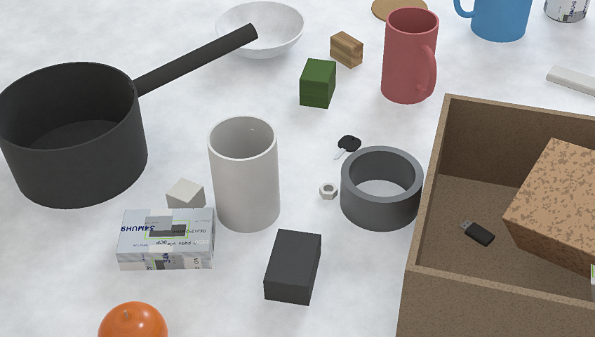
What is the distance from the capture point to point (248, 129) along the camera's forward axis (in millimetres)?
787

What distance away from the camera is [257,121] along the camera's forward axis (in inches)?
30.48

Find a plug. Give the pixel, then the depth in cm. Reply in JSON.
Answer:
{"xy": [477, 233], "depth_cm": 77.7}

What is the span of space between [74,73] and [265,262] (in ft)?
1.181

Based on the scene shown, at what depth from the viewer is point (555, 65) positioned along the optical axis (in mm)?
1004

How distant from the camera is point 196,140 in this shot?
91.7 cm

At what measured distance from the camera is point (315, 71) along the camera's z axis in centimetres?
94.7

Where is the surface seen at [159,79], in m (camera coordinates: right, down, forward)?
(-0.169, -0.109, 0.859)

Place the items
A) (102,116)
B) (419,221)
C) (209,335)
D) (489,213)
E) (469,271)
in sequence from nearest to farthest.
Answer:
(419,221), (209,335), (469,271), (489,213), (102,116)

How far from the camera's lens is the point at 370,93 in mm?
984

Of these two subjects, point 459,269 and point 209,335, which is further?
point 459,269

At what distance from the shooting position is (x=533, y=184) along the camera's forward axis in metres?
0.685

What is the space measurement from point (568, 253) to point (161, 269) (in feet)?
1.368

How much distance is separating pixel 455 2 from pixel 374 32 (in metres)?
0.130

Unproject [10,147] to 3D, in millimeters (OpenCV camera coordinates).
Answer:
(-318, -23, 776)

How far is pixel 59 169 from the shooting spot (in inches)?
30.88

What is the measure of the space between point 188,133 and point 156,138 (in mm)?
42

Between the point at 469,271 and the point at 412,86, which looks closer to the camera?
the point at 469,271
